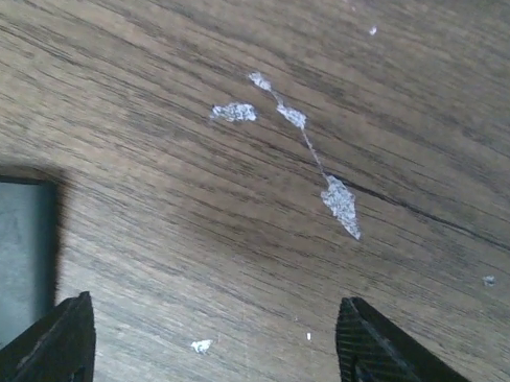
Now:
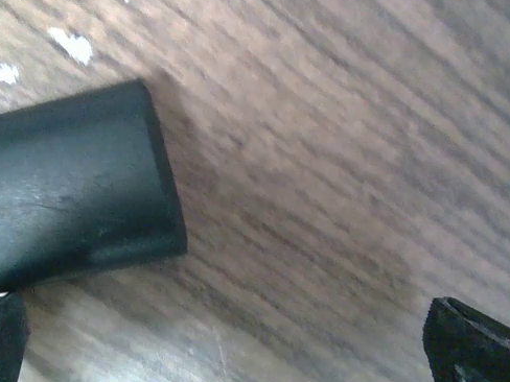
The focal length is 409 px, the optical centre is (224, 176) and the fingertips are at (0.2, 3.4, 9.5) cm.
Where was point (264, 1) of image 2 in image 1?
[20, 37]
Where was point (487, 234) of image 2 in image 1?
[203, 154]
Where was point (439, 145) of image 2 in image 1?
[152, 101]
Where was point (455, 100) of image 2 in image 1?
[154, 70]
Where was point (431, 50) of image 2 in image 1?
[130, 42]
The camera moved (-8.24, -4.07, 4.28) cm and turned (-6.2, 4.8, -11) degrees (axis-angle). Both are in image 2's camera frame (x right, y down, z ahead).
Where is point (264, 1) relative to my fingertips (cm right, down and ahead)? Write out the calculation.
In image 1: (20, 37)
Lens distortion: small
Corrected for the turn = (20, 37) rotated by (6.2, -4.8, 11) degrees = (2, -66)
Disparity in x = 2 - 264 = -262 px
Pixels from centre = 2 - 224 = -222 px
Depth = (focal length · move right - pixels from centre · move ahead) / disparity = (409 · (-8.24) - (-222) · 4.28) / (-262) = (-3370.16 - (-950.16)) / (-262) = -2420 / (-262) = 9.2 cm
Right of the camera = (x - centre x) · depth / focal length = (264 - 224) · 9.2 / 409 = 0.9 cm
Down from the camera = (y - centre y) · depth / focal length = (1 - 176) · 9.2 / 409 = -3.9 cm
From the fingertips = (right, down, depth) - fingertips = (0.9, -3.9, 9.2) - (0.2, 3.4, 9.5) = (0.7, -7.3, -0.3) cm
Between the fingers? no
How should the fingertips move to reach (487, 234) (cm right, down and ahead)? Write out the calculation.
In image 1: (203, 154)
Lens distortion: small
Corrected for the turn = (203, 154) rotated by (6.2, -4.8, 11) degrees = (177, 102)
Disparity in x = 177 - 487 = -310 px
Pixels from centre = 177 - 224 = -47 px
Depth = (focal length · move right - pixels from centre · move ahead) / disparity = (409 · (-8.24) - (-47) · 4.28) / (-310) = (-3370.16 - (-201.16)) / (-310) = -3169 / (-310) = 10.2 cm
Right of the camera = (x - centre x) · depth / focal length = (487 - 224) · 10.2 / 409 = 6.6 cm
Down from the camera = (y - centre y) · depth / focal length = (234 - 176) · 10.2 / 409 = 1.4 cm
From the fingertips = (right, down, depth) - fingertips = (6.6, 1.4, 10.2) - (0.2, 3.4, 9.5) = (6.4, -2.0, 0.7) cm
Between the fingers? no
